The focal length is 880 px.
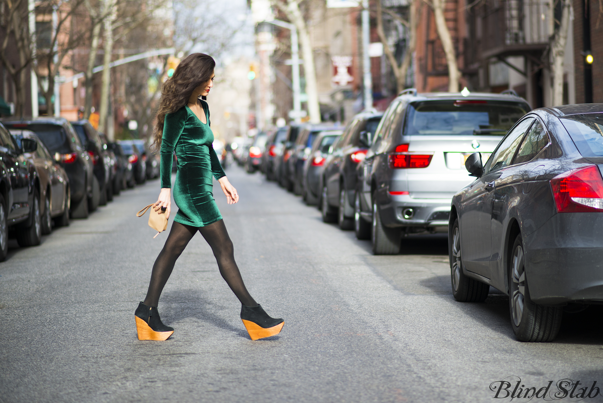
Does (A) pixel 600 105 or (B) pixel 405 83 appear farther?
(B) pixel 405 83

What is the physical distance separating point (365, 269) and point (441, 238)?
3712 mm

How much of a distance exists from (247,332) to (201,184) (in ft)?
3.80

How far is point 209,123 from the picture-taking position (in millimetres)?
6047

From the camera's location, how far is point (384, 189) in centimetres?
992

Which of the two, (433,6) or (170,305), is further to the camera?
(433,6)

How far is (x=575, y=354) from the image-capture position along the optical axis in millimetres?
5438

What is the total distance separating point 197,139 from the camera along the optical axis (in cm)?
584

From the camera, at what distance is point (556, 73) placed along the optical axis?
50.7 feet

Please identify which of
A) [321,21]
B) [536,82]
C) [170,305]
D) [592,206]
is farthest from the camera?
[321,21]

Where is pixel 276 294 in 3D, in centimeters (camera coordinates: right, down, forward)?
(-22, 83, 778)

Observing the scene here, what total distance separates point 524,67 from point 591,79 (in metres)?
7.18

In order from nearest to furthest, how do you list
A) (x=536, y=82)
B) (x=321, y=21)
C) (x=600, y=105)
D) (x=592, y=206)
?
(x=592, y=206)
(x=600, y=105)
(x=536, y=82)
(x=321, y=21)

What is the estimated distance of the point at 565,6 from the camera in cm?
1481

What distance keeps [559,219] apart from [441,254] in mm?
5815

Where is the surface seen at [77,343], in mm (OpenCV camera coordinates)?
(-1515, 963, 5949)

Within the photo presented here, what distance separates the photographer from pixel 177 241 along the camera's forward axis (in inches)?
231

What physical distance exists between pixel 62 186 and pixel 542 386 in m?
10.7

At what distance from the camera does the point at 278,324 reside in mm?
5828

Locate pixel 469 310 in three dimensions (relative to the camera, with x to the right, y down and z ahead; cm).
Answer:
(135, 88, 706)

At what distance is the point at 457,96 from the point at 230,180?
23.4 metres

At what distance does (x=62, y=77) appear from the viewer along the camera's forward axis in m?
55.8

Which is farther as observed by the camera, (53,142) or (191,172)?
(53,142)
